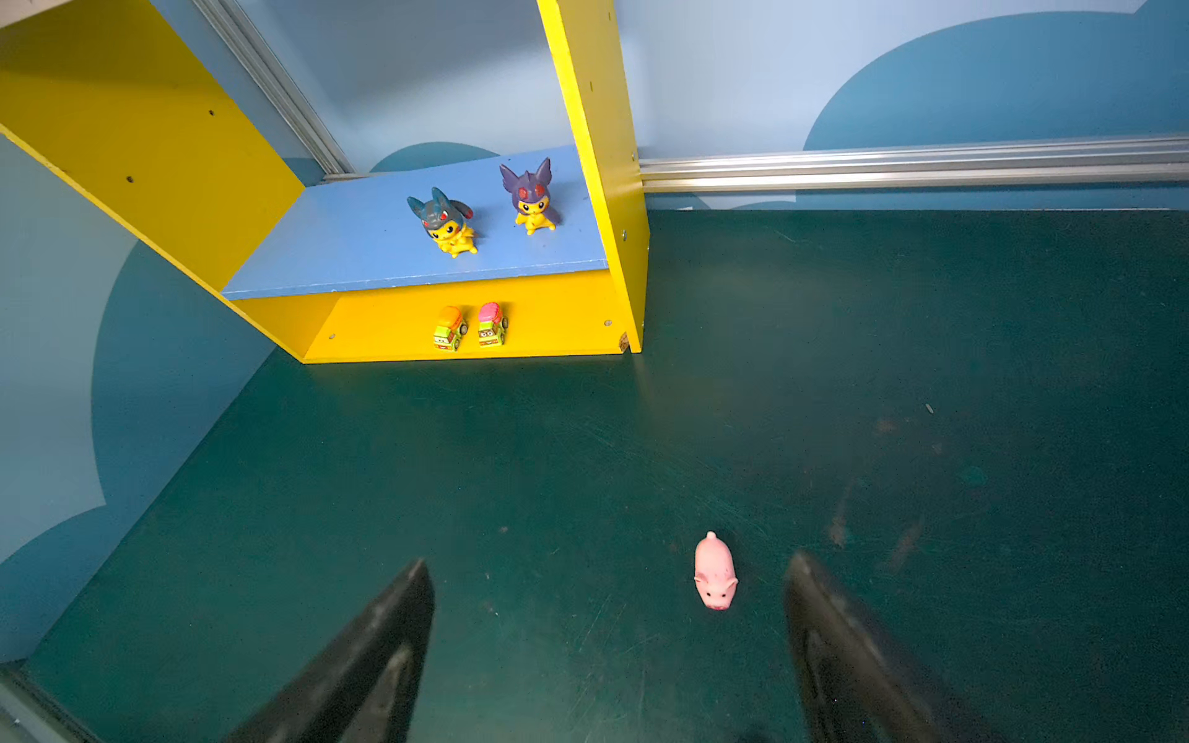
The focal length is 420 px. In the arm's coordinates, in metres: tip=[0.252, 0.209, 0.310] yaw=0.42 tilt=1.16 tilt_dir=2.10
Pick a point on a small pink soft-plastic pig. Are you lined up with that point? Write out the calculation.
Small pink soft-plastic pig: pixel (716, 579)
Going straight down, the gripper lands at: (687, 678)
Gap right in the image ≈ 0.031 m
Gap up in the image ≈ 0.058 m
Image right, in the arm's axes = (cos(yaw), sin(yaw)) = (cos(0.42), sin(0.42)) = (0.913, 0.408)
Image up, in the arm's axes = (-sin(yaw), cos(yaw)) = (-0.408, 0.913)
Move = gap right · image right + gap up · image up = 0.031 · (0.913, 0.408) + 0.058 · (-0.408, 0.913) = (0.005, 0.066) m
Target = tip + move = (0.252, 0.209) + (0.005, 0.066) = (0.257, 0.275) m
Distance to move = √(0.005² + 0.066²) = 0.066 m
Lined up (within 0.02 m)? 0.066 ≥ 0.02, so no
